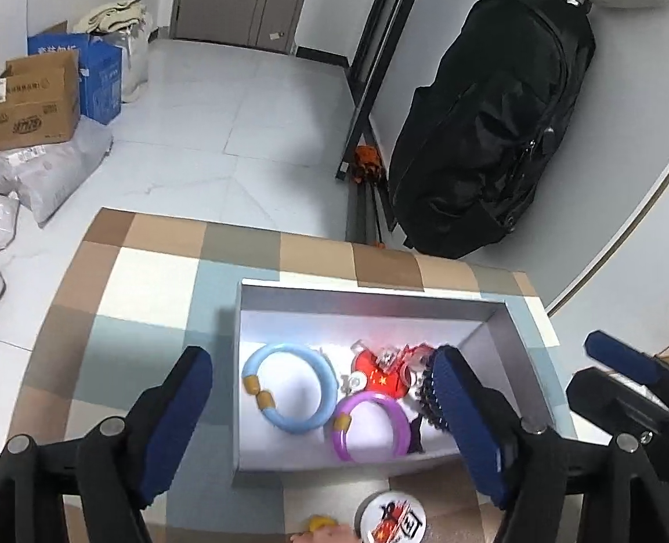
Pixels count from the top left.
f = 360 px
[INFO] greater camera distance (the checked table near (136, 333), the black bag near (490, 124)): the black bag
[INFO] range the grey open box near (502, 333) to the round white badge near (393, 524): 146 millimeters
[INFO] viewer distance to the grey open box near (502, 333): 230 millimeters
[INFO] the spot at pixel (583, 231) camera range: 392 millimeters
